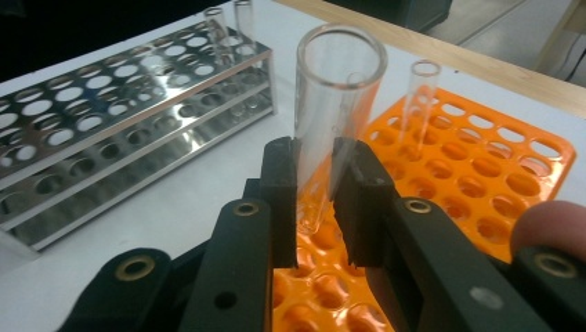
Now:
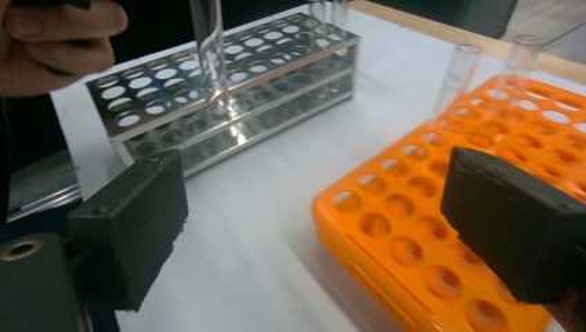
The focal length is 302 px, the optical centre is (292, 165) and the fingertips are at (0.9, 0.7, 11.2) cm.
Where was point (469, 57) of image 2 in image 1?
[356, 91]
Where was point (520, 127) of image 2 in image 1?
[433, 150]
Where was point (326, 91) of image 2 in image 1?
[244, 108]
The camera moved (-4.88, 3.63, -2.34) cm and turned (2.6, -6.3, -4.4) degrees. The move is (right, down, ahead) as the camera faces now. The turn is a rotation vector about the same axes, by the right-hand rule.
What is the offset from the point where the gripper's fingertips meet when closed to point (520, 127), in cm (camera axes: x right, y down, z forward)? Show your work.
Match in image 1: (433, 150)
Lens distortion: small
Without the rotation = (433, 150) rotated by (-2.6, 6.3, 4.4) degrees = (476, 176)
Shift in y = 176 − 127 = 49 px
Pixels from centre = 176 − 165 = 11 px
Depth = (focal length × move down − pixels from centre × move ahead) ÷ shift = (302 × 3.63 − 11 × (-2.34)) ÷ 49 = (1096.26 − (-25.74)) ÷ 49 = 1122 ÷ 49 = 22.9 cm
Right of the camera ≈ 17.5 cm
Down from the camera ≈ -2.9 cm
Offset = (right, down, depth) − fingertips = (17.5, -2.9, 22.9) − (0.9, 0.7, 11.2) = (16.6, -3.6, 11.7) cm
Between the fingers? no
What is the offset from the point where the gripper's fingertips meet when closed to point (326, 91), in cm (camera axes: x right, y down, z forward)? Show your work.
Match in image 1: (244, 108)
Lens distortion: small
Without the rotation = (244, 108) rotated by (-2.6, 6.3, 4.4) degrees = (282, 120)
Shift in x = 282 − 326 = -44 px
Pixels from centre = 282 − 292 = -10 px
Depth = (focal length × move right − pixels from centre × move ahead) ÷ shift = (302 × (-4.88) − (-10) × (-2.34)) ÷ (-44) = (-1473.76 − 23.4) ÷ (-44) = -1497.16 ÷ (-44) = 34.0 cm
Right of the camera = (x − centre x) × depth ÷ focal length = (326 − 292) × 34.0 ÷ 302 = 3.8 cm
Down from the camera = (y − centre y) × depth ÷ focal length = (91 − 165) × 34.0 ÷ 302 = -8.3 cm
Offset = (right, down, depth) − fingertips = (3.8, -8.3, 34.0) − (0.9, 0.7, 11.2) = (2.9, -9.0, 22.8) cm
Between the fingers? no
